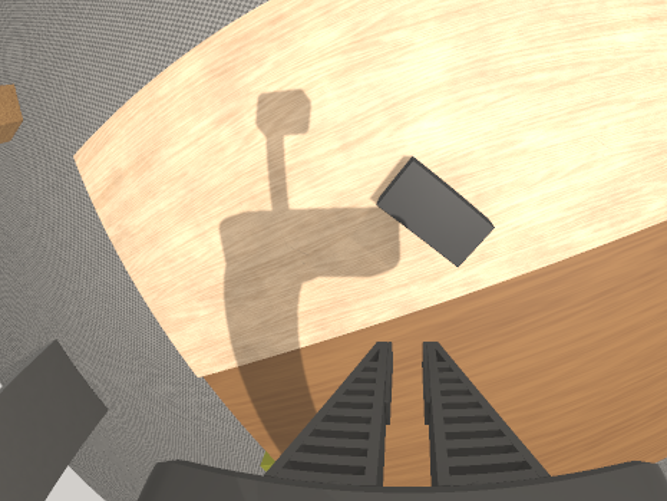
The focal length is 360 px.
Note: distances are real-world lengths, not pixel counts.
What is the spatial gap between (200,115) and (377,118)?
0.560 feet

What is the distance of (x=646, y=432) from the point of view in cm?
35.8

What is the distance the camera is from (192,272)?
1.262 feet

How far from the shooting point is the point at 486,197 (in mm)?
296

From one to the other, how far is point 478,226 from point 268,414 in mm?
362

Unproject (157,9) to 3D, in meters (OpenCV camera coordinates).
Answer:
(-0.716, -0.904, 1.061)

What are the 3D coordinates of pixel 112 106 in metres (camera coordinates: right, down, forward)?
(-0.936, -0.588, 1.233)

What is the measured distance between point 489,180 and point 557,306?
15.6cm

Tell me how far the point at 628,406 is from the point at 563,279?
0.27m

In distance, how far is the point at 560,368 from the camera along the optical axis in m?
0.34

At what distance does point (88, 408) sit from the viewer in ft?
6.16

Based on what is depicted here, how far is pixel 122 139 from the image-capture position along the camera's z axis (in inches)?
13.55

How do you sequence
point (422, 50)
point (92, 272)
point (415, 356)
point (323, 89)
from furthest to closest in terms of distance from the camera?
point (92, 272) > point (415, 356) > point (323, 89) > point (422, 50)

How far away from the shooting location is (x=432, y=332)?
35.6 cm

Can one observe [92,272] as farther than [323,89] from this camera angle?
Yes

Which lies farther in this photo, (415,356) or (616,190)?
(415,356)

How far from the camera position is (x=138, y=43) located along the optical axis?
1.12 metres
